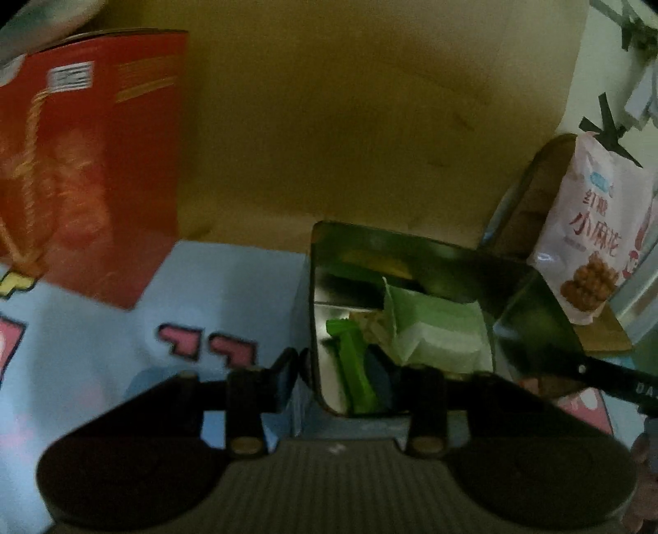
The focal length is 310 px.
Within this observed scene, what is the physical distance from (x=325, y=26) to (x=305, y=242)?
0.206 m

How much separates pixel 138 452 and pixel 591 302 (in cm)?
46.3

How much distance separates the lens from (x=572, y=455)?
45mm

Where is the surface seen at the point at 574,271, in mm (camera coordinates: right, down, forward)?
(287, -16, 289)

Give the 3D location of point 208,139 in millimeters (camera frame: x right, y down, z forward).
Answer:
(-113, -129, 232)

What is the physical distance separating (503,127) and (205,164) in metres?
0.288

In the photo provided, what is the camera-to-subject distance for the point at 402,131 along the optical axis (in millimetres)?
249

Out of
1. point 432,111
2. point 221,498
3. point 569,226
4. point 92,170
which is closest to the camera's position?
point 221,498

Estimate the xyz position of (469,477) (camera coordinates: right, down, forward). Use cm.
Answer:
(2.6, 3.8, 4.8)

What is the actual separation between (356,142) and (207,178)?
0.141 metres

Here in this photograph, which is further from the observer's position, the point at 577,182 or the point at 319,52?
the point at 577,182

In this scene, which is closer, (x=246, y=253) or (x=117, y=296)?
(x=117, y=296)

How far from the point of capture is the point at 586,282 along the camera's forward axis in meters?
0.290

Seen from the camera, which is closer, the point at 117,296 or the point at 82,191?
the point at 82,191

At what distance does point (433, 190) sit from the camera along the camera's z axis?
0.301m

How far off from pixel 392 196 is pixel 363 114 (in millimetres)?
95

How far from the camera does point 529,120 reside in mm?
232

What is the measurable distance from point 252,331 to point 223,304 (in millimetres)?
34

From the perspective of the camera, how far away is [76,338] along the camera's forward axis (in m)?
0.162

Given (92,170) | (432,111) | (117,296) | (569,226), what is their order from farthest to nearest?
1. (569,226)
2. (432,111)
3. (117,296)
4. (92,170)

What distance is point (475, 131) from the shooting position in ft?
0.812

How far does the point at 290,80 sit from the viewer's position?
0.679 ft

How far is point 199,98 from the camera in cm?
20.4
